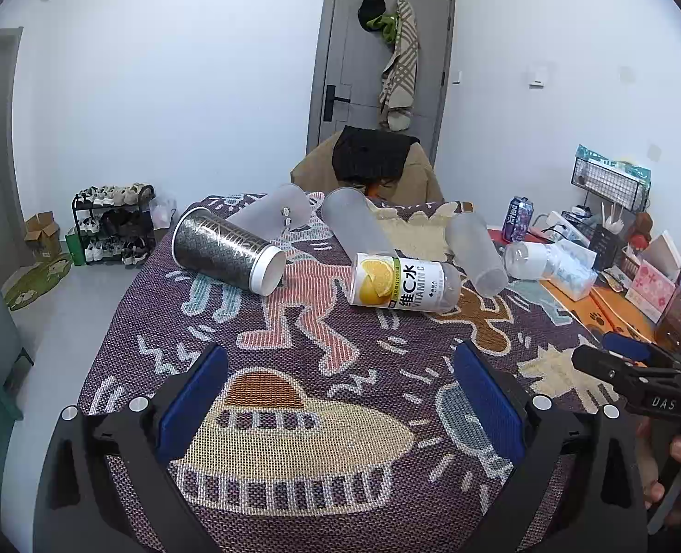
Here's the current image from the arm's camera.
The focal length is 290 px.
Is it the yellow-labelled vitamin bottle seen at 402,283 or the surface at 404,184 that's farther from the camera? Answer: surface at 404,184
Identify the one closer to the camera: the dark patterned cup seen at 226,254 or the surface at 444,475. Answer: surface at 444,475
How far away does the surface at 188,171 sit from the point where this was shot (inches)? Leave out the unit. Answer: 60.8
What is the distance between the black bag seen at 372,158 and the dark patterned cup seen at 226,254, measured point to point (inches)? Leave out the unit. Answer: 33.6
